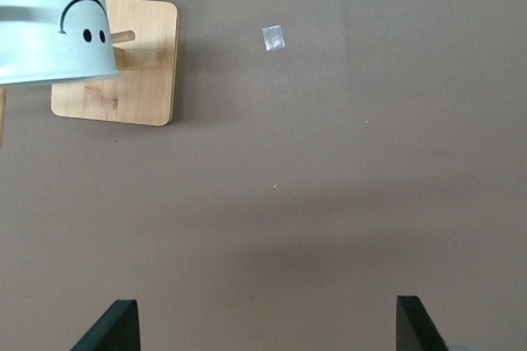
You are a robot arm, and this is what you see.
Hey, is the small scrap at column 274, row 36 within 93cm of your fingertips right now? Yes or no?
Yes.
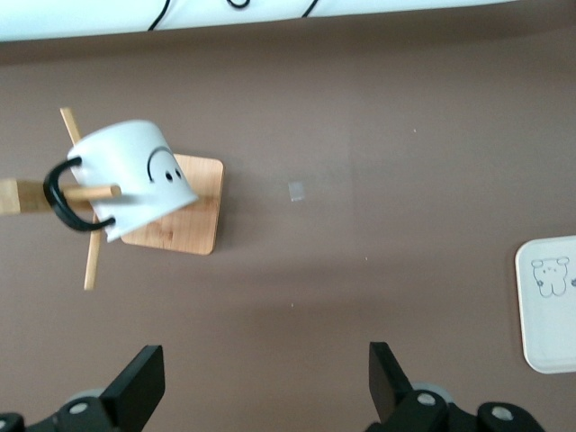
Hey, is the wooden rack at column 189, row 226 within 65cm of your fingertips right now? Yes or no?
Yes.
